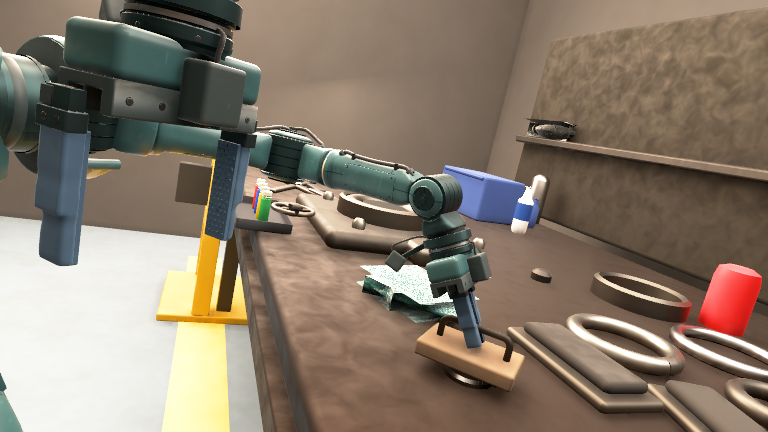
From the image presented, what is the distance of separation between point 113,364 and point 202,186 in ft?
3.057

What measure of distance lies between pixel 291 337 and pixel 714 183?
5.666ft

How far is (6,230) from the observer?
295.7cm

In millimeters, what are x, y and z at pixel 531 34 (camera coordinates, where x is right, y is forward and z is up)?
(1211, 3949, 1490)

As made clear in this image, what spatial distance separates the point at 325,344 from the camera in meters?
0.683

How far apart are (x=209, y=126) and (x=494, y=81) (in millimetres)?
4116

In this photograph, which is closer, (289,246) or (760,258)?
(289,246)

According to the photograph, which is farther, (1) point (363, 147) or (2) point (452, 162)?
(2) point (452, 162)

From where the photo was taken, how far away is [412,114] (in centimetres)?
394.5

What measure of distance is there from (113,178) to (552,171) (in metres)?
2.888

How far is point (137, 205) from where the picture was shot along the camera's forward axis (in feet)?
11.277

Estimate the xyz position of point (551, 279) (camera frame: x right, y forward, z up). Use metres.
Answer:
(0.474, 1.361, -0.180)

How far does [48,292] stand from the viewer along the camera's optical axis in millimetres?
2300

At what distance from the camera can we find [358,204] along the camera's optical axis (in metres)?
1.331

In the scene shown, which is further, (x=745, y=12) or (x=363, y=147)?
(x=363, y=147)

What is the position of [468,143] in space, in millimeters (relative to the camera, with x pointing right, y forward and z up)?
(733, 4174, 629)

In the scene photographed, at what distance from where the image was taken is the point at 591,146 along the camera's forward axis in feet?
7.376

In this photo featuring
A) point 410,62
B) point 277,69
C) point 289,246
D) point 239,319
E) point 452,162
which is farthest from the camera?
point 452,162

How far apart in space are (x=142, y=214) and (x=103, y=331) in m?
1.579

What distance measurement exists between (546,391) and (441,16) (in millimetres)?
3646

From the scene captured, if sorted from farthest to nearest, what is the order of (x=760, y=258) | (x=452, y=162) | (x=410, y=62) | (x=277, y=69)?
(x=452, y=162) → (x=410, y=62) → (x=277, y=69) → (x=760, y=258)

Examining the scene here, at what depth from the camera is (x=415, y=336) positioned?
2.548ft

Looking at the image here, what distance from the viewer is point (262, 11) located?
3.399 m
